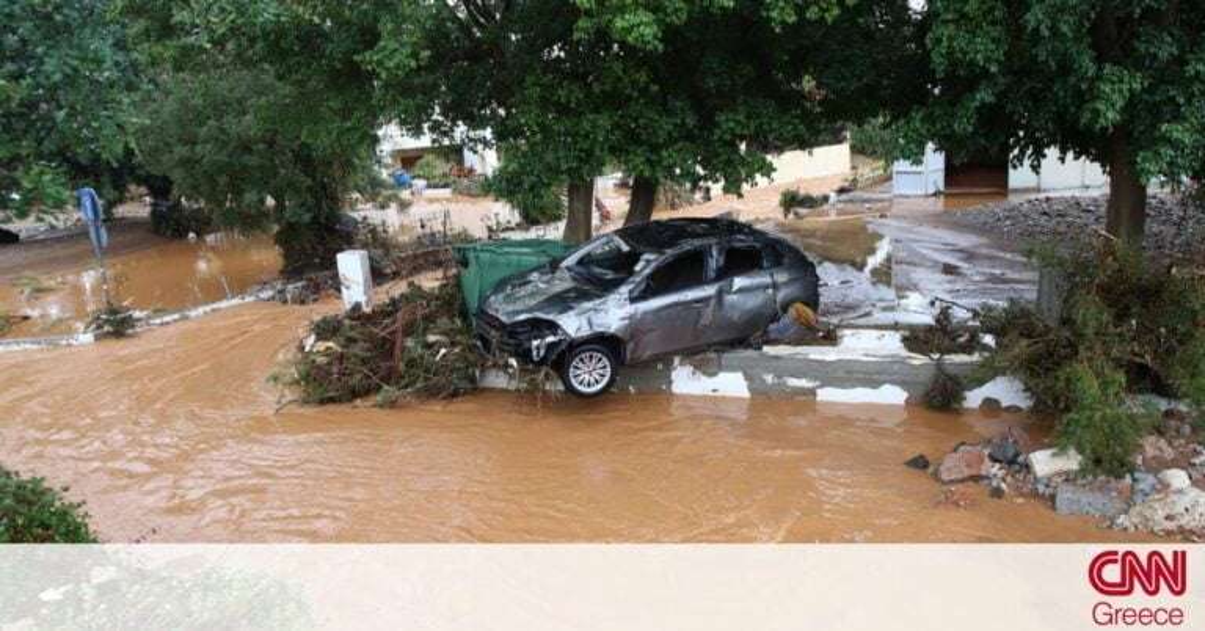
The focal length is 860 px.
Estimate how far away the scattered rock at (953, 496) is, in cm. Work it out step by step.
Endpoints: (938, 496), (972, 501)
Physical size ~ 28.7 cm
Size in the image = sqrt((972 - 938)**2 + (501 - 496)**2) = 34 px
Depth = focal length * physical size / size in the image = 860 * 28.7 / 34 = 725.9 cm
